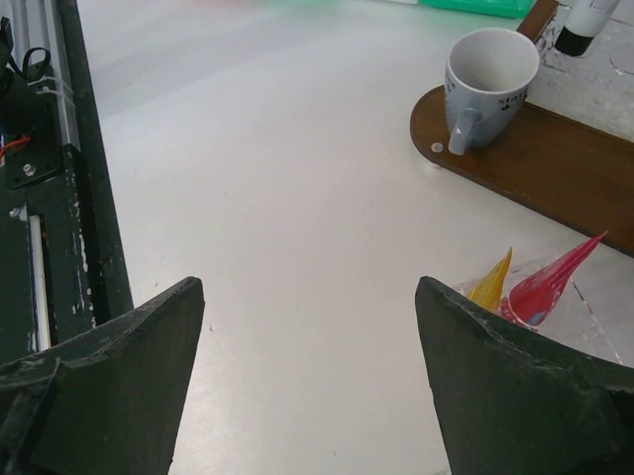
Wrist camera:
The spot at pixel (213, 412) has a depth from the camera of 36.5 centimetres.
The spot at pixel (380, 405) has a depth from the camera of 34.6 centimetres.
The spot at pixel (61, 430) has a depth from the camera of 6.4 centimetres.
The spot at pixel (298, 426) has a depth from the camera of 35.0 centimetres.
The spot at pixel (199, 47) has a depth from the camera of 55.4 centimetres.
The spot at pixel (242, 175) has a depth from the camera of 46.0 centimetres.
